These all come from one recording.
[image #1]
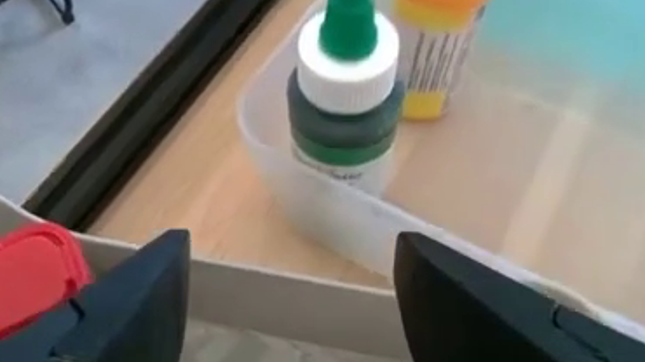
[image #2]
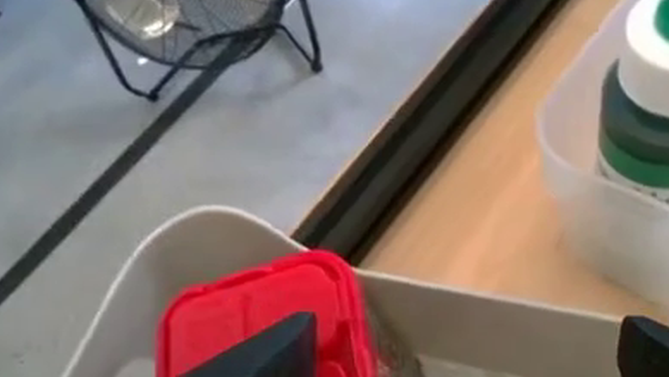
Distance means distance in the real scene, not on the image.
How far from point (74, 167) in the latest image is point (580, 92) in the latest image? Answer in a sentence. The distance from point (580, 92) in the latest image to point (74, 167) in the latest image is 1.698 m.
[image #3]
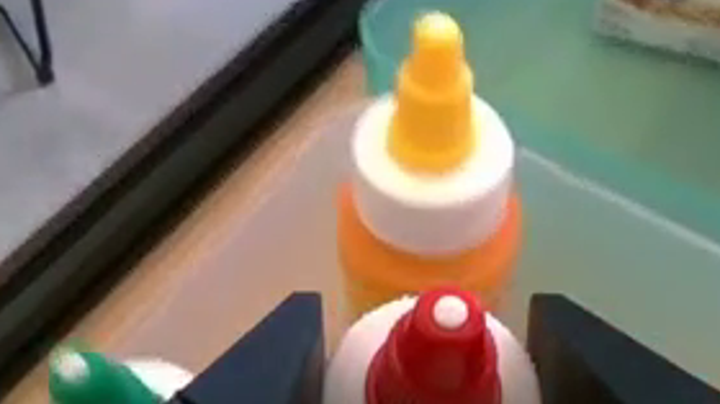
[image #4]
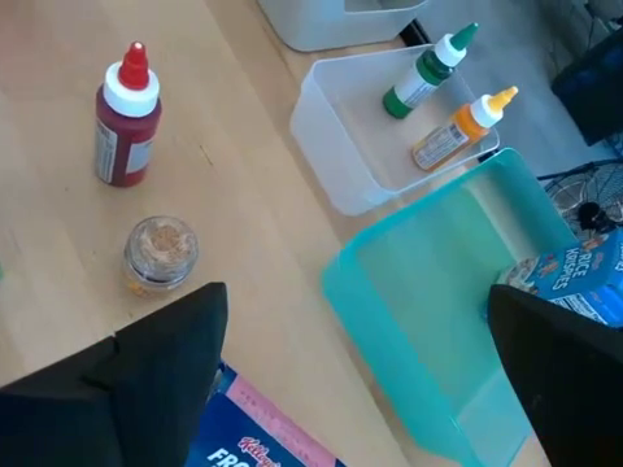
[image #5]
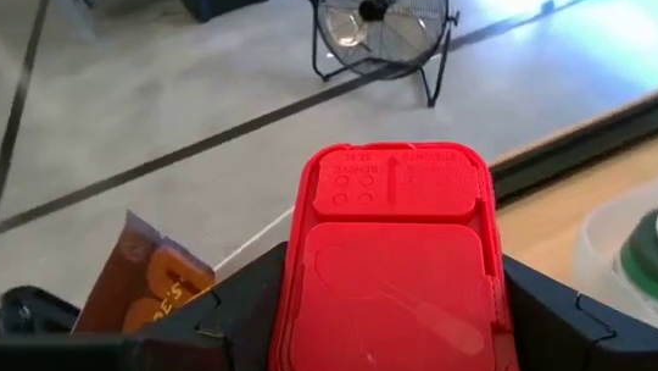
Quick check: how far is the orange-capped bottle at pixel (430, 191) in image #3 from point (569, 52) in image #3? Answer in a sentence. The distance of the orange-capped bottle at pixel (430, 191) in image #3 from point (569, 52) in image #3 is about 0.174 m.
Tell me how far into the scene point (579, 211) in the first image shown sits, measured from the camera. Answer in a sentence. Point (579, 211) in the first image shown lies at roughly 0.237 m from the camera.
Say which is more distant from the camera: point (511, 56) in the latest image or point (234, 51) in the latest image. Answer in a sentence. Between point (511, 56) in the latest image and point (234, 51) in the latest image, the one lying at greater depth is point (234, 51) in the latest image.
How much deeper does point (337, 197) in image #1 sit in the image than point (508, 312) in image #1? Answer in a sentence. The range offset of point (337, 197) in image #1 beyond point (508, 312) in image #1 is 0.095 m.
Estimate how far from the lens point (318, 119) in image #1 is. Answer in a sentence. The distance from the camera to point (318, 119) in image #1 comes out to 0.159 m.
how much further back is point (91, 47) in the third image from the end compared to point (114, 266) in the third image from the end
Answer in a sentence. The camera's distance to point (91, 47) in the third image from the end is greater than its distance to point (114, 266) in the third image from the end by 1.304 m.
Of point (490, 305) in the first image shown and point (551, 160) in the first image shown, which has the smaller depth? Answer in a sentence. Looking at point (490, 305) in the first image shown and point (551, 160) in the first image shown, what sits nearer the lens is point (490, 305) in the first image shown.
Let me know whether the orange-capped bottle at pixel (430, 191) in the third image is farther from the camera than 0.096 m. Yes.
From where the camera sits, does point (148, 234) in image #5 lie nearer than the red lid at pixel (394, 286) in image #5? No.
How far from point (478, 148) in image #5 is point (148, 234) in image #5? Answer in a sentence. A straight line from point (148, 234) in image #5 to point (478, 148) in image #5 would be 1.389 m long.
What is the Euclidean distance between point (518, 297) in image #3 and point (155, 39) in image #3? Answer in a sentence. Point (518, 297) in image #3 and point (155, 39) in image #3 are 1.422 m apart.
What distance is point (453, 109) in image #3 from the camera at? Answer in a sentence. Relative to the camera, point (453, 109) in image #3 sits at a depth of 0.128 m.
